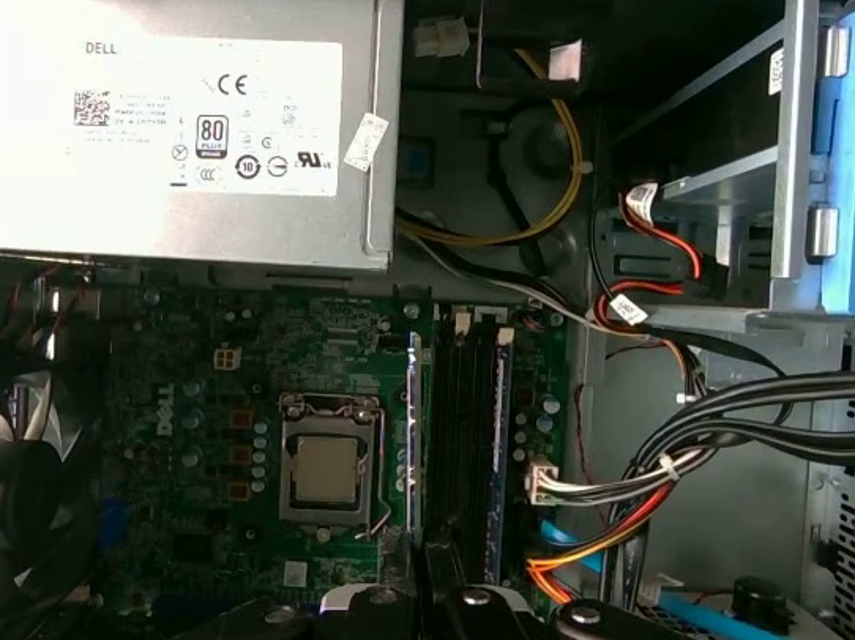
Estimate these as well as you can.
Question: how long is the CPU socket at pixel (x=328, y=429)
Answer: 6.6 centimeters

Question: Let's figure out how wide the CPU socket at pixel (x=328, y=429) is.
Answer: 4.6 centimeters

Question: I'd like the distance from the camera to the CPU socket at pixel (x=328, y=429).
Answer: 31.3 centimeters

